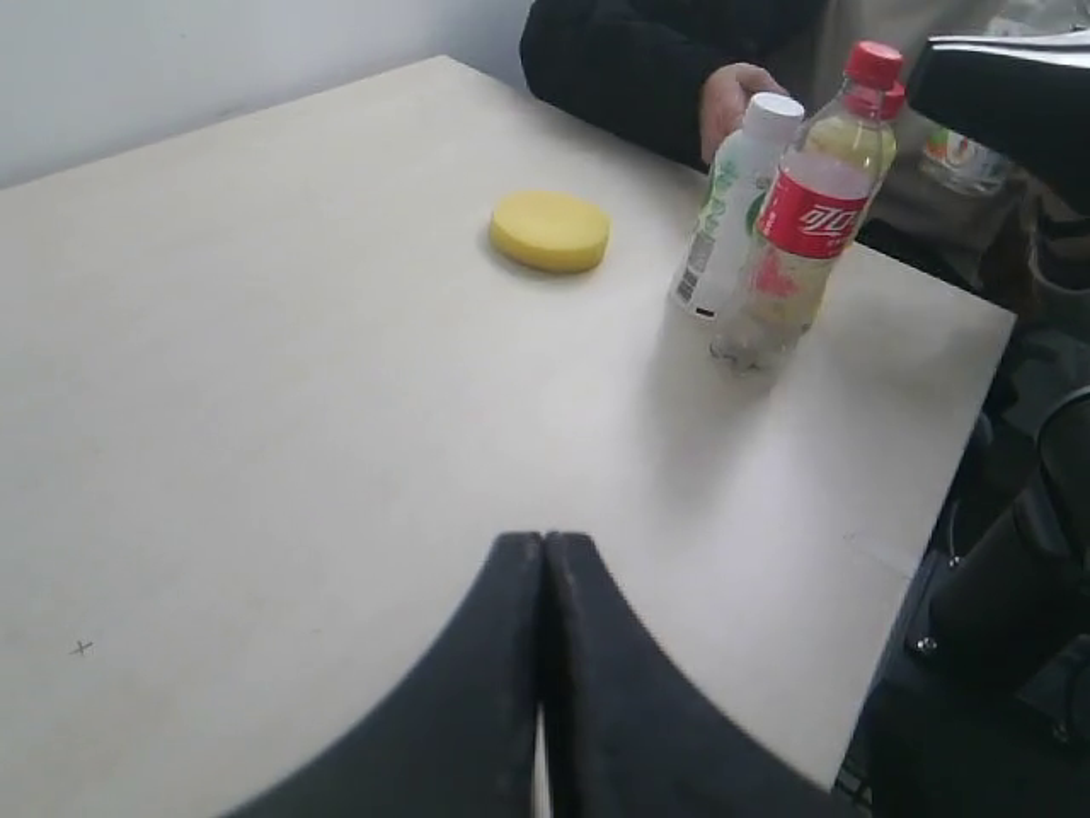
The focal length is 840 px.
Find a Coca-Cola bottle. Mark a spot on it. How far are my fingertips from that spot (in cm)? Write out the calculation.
Where the fingertips would meet: pixel (553, 594), depth ≈ 12.0 cm
Coca-Cola bottle: pixel (826, 183), depth ≈ 54.3 cm
Forward = object depth - fingertip depth = 54.3 - 12.0 = 42.3 cm
Right of the fingertips ≈ 18.2 cm
Down from the fingertips ≈ -15.3 cm
Total distance = sqrt(forward^2 + right^2 + down^2) = sqrt(42.3^2 + 18.2^2 + (-15.3)^2) = 48.5 cm
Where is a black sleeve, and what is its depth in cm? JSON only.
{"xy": [625, 63], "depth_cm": 88.9}
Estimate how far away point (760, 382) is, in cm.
64.6
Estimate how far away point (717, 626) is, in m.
0.466
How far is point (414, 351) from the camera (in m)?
0.600
